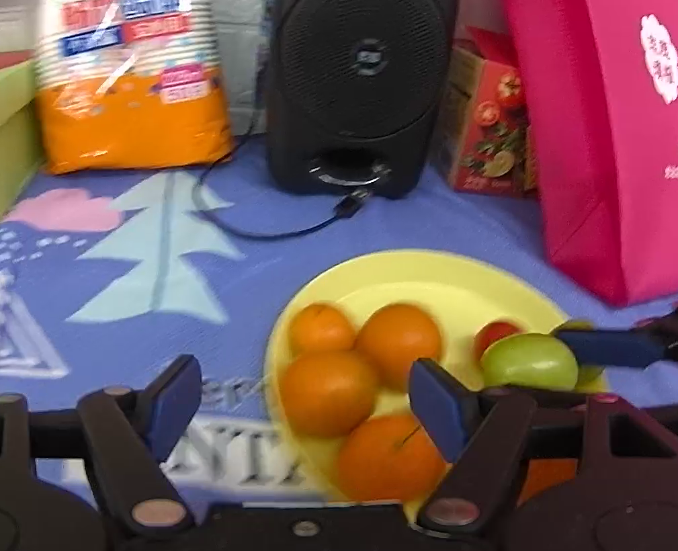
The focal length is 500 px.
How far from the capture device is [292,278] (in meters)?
0.297

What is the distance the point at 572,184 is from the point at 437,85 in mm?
118

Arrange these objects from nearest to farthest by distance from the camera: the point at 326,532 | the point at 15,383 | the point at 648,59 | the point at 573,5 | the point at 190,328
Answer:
1. the point at 326,532
2. the point at 15,383
3. the point at 190,328
4. the point at 573,5
5. the point at 648,59

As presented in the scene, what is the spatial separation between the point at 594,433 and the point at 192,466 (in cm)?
16.2

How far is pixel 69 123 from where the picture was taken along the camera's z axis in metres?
0.308

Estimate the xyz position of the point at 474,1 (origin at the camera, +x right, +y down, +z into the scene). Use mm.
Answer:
(135, -261, 419)

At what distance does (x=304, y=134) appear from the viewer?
33.8 centimetres

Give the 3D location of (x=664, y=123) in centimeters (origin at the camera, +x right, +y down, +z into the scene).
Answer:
(25.6, -11.2, 31.7)

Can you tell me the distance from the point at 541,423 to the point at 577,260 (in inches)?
10.48

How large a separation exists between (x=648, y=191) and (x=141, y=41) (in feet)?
1.233

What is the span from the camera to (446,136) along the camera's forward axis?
414 mm

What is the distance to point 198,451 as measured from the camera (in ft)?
0.652

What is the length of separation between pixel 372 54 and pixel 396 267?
141mm

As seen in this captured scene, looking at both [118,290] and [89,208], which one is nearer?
[118,290]

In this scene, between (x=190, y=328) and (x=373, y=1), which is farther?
(x=373, y=1)

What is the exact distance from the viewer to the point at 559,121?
1.036 ft

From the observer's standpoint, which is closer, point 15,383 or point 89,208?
point 15,383

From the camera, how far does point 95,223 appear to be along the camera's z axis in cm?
30.1

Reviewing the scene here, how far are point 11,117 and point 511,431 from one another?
340 mm

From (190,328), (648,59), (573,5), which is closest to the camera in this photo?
(190,328)

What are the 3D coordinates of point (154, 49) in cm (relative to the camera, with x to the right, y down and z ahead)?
(-12.8, -15.9, 31.0)

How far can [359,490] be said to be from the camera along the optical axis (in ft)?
0.615

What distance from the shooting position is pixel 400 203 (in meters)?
0.381
